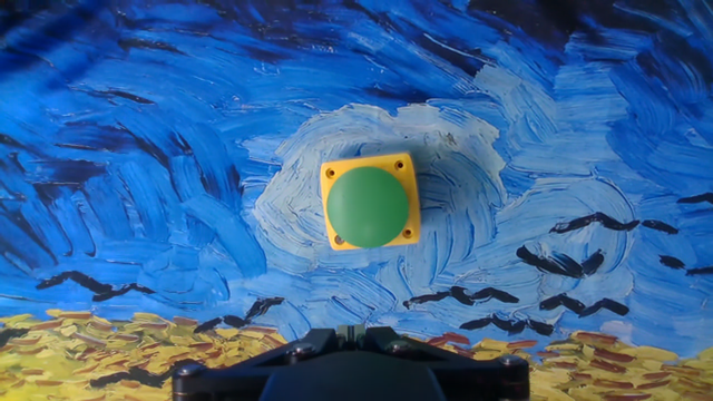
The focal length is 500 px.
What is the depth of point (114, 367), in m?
0.489
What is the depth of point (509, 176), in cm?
42.3
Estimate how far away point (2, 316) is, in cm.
49.8
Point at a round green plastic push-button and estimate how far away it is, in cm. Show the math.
Location: (368, 201)
Edges: (326, 207), (408, 207)
Size in the image = 408 - 326 = 82 px
Actual size ≈ 5.8 cm
Distance = focal length * actual size / size in the image = 500 * 5.8 / 82 = 35.4 cm
